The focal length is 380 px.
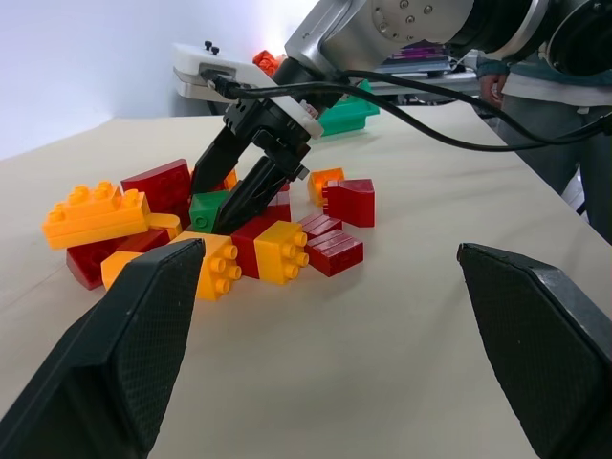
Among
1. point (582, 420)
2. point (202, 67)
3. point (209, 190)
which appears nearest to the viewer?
point (582, 420)

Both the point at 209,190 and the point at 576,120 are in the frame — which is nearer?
the point at 209,190

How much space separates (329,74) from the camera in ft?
0.860

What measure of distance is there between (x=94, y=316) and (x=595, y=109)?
3.710 feet

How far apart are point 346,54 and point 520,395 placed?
24.0 centimetres

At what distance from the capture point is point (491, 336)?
0.283 feet

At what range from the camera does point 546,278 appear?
7.2 cm

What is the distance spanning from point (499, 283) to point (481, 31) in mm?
246

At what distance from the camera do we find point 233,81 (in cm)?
22.7

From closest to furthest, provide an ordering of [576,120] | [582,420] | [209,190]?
1. [582,420]
2. [209,190]
3. [576,120]

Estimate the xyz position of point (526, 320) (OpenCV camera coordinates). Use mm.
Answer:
(43, 18, 73)

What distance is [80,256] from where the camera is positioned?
254mm

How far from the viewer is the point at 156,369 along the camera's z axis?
0.070 metres

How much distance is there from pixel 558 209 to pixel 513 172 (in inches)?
3.81

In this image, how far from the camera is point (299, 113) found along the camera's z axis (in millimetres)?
256

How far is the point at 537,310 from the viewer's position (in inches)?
2.75

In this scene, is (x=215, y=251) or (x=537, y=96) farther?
(x=537, y=96)

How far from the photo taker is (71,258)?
25.5 cm

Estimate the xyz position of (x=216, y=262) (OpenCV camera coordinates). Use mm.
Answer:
(-54, 19, 231)

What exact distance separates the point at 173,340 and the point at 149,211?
0.212m

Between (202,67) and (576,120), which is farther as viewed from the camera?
(576,120)

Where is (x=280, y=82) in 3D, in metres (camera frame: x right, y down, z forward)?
(-0.018, -0.105, 0.266)

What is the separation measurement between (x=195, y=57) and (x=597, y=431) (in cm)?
23.9
